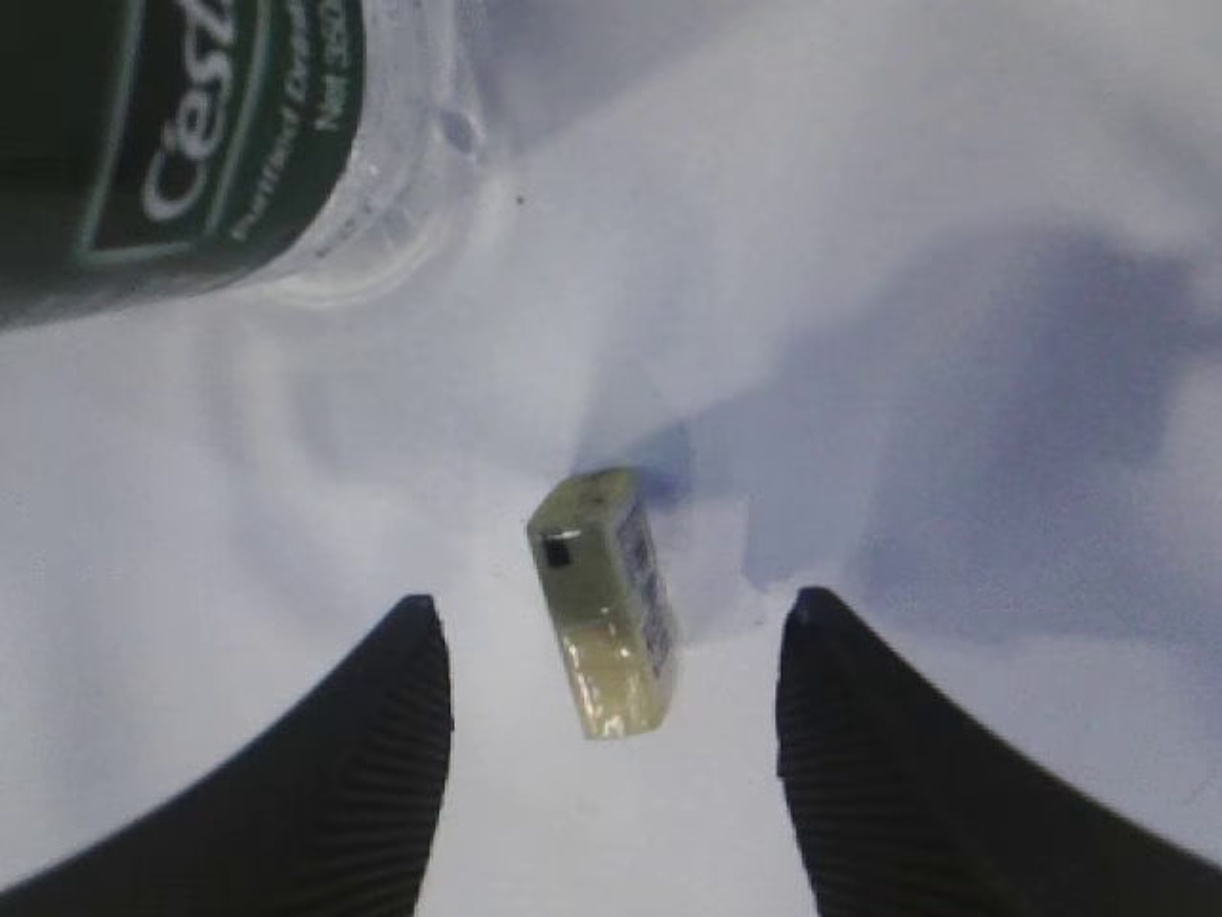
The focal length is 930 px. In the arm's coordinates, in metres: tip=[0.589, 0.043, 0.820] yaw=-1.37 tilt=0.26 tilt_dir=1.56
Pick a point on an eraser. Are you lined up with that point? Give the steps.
Eraser: pixel (606, 604)
Spot straight below the gripper: (615, 597)
Gap right in the picture ≈ -0.001 m
Gap up in the picture ≈ -0.001 m
Picture right, in the arm's axes = (cos(yaw), sin(yaw)) = (cos(-1.37), sin(-1.37)) = (0.199, -0.980)
Picture up, in the arm's axes = (-sin(yaw), cos(yaw)) = (0.980, 0.199)
Move = gap right × picture right + gap up × picture up = -0.001 × (0.199, -0.980) + (-0.001) × (0.980, 0.199) = (-0.001, 0.001) m
Target = tip + move = (0.589, 0.043) + (-0.001, 0.001) = (0.588, 0.044) m
Length of the move = √((-0.001)² + 0.001²) = 0.001 m
Lined up (within 0.02 m)? 0.001 < 0.02, so yes
